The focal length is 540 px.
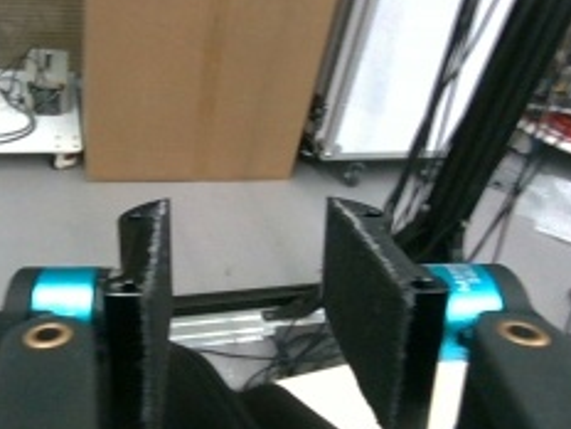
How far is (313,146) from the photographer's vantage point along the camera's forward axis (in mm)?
1928

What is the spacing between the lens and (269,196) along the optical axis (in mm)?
1854

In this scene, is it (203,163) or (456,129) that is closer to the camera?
(456,129)

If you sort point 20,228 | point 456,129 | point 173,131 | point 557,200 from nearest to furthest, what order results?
point 456,129 → point 20,228 → point 173,131 → point 557,200

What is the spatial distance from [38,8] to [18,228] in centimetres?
97.4

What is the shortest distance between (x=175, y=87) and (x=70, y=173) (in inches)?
19.19

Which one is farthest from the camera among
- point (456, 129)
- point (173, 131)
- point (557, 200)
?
point (557, 200)

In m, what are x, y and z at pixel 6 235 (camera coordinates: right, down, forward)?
(-0.795, 0.060, 1.421)

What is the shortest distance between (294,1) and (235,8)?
0.18 m

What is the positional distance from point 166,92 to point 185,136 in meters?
0.17

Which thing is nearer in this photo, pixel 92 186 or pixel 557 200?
pixel 92 186

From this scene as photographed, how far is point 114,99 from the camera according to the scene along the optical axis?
1.53 metres

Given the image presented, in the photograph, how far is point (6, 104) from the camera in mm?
1825

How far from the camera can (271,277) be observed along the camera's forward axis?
1.53 metres

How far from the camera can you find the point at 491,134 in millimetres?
1191

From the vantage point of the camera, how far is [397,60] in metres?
1.75

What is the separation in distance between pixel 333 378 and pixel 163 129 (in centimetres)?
130.1

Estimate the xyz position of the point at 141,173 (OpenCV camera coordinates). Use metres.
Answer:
(-0.473, -0.134, 1.711)

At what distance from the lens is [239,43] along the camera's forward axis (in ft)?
5.17

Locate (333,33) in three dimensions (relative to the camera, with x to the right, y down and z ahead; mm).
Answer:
(146, -579, 1763)

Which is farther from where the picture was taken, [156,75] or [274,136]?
[274,136]

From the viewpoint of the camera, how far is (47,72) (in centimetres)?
185.6

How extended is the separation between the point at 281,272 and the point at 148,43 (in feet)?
2.47
